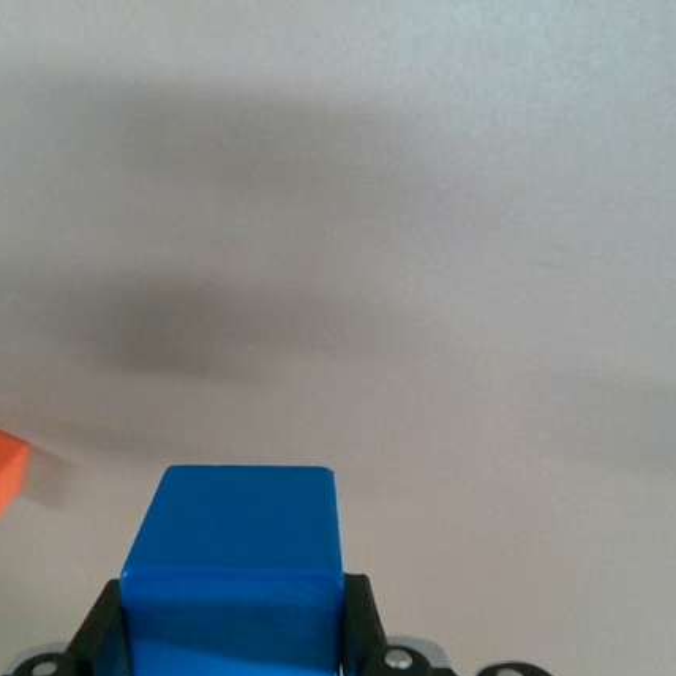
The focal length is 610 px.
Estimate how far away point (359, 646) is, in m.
0.123
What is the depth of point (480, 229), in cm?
33.1
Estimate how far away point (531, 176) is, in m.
0.315
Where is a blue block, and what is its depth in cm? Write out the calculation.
Position in the image: (229, 618)
Edges: (118, 596), (344, 605)
Apparent span = √((344 - 118)² + (605 - 596)²) = 226 px
Physical span ≈ 4.9 cm
Depth = focal length × physical span / apparent span = 610 × 4.9 / 226 = 13.2 cm
